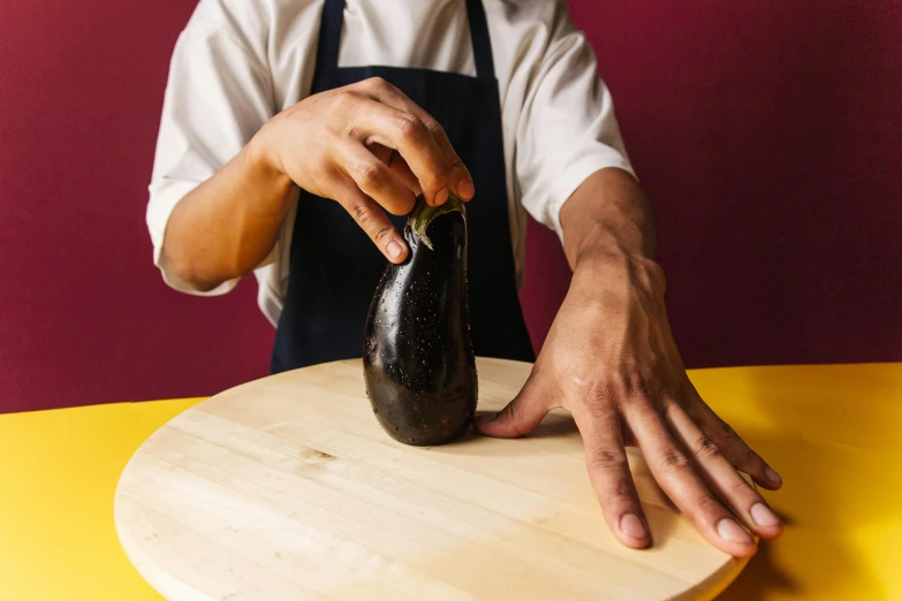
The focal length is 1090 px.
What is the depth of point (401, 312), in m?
0.828
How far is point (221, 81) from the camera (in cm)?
118.6
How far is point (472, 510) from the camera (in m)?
0.766
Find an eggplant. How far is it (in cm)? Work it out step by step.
Position in the image: (423, 333)
Opposite edges: (416, 443), (432, 208)
Size in pixels = √((432 - 416)² + (443 - 208)²) = 236 px
True size ≈ 18.0 cm
Distance from the camera = focal length × true size / size in pixels = 1090 × 18.0 / 236 = 83.1 cm
